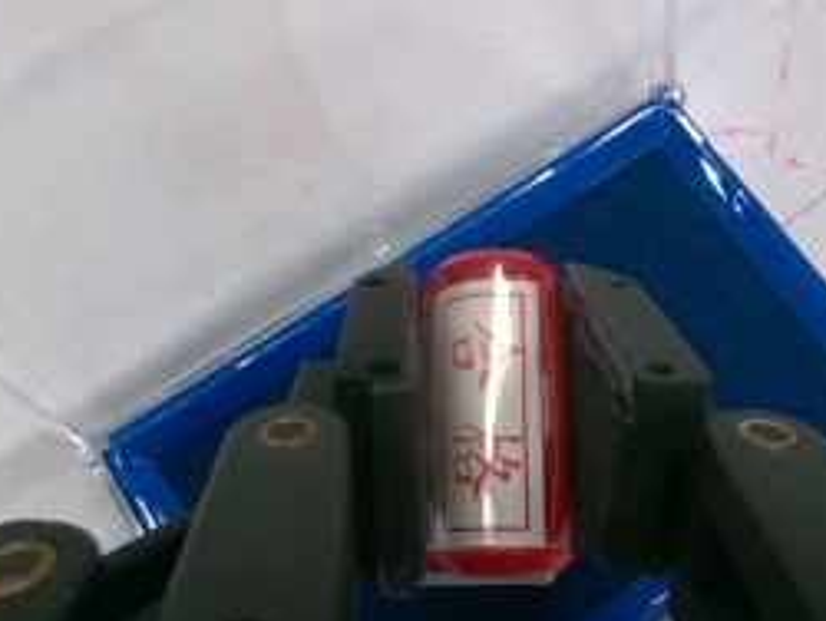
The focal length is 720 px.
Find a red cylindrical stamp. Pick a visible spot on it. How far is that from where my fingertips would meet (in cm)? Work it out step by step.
Where the fingertips would meet: at (471, 365), depth ~ 10.8 cm
Red cylindrical stamp: at (490, 295), depth ~ 10.5 cm
Ahead = object depth - fingertip depth = 10.5 - 10.8 = -0.3 cm
Right of the fingertips ~ 0.3 cm
Down from the fingertips ~ -1.0 cm
Total distance = sqrt(ahead**2 + right**2 + down**2) = sqrt((-0.3)**2 + 0.3**2 + (-1.0)**2) = 1.1 cm
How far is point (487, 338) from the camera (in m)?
0.104
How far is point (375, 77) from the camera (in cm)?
16.6
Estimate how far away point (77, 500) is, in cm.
14.6
